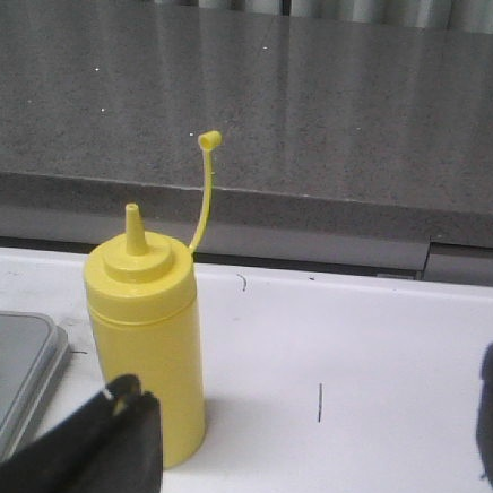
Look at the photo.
(1) Does aligning the hand with the bottle at (140, 283) involve moving right? Write 1 for yes and 0 for no.
Solution: 0
(2) Along the gripper's forward direction, how far do the fingertips have left to the bottle at (140, 283)? No need to be exact. Answer in a sentence.
Solution: The forward offset of the bottle at (140, 283) from the gripper's fingertips along the tool axis is 18 cm.
